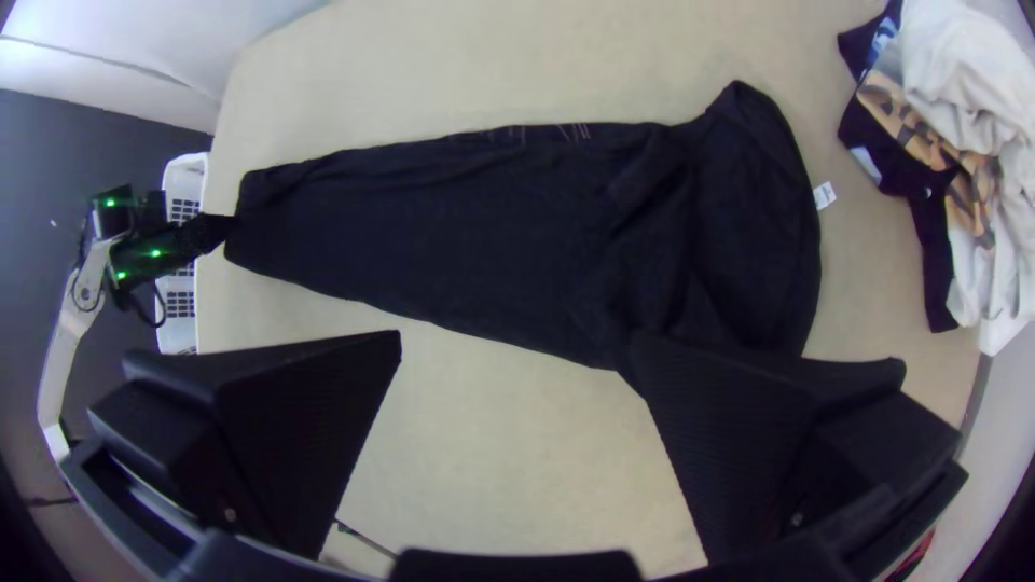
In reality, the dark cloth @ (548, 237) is 7.2 in wide.
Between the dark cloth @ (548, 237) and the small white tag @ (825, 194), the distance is 9.3 in.
